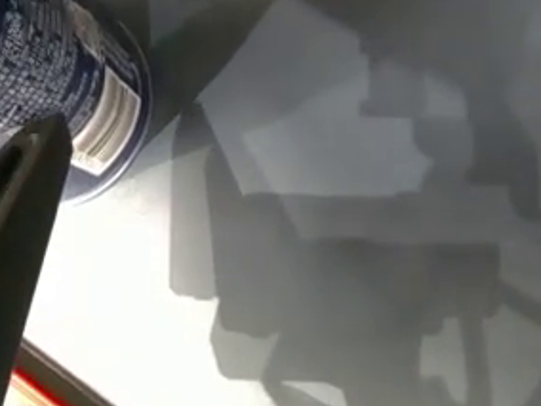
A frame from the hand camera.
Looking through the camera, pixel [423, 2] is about 20.9 cm away.
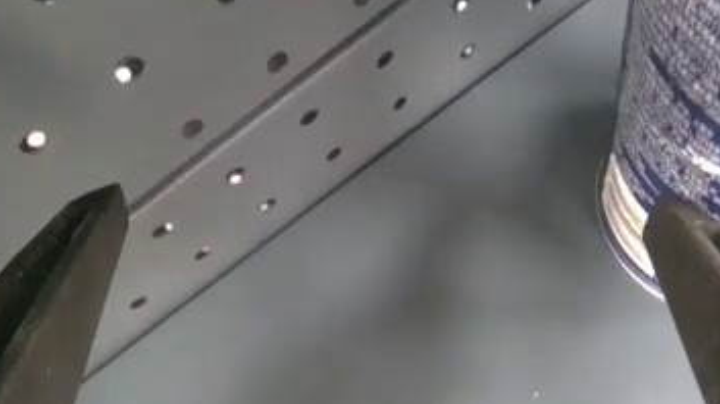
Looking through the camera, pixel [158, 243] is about 17.4 cm away.
